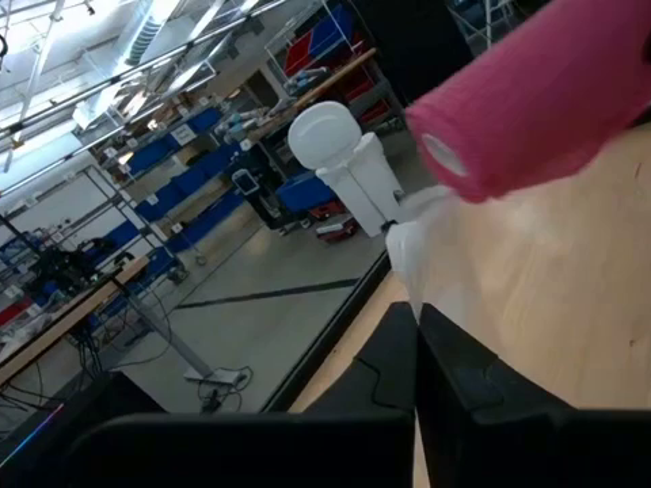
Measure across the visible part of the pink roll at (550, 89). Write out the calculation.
True size ≈ 4.9 cm
Edges: (510, 34), (596, 153)
Size in the image = √((596 - 510)² + (153 - 34)²) = 147 px
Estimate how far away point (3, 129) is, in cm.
436.8
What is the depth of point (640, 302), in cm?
32.6
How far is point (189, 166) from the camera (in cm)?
523.6
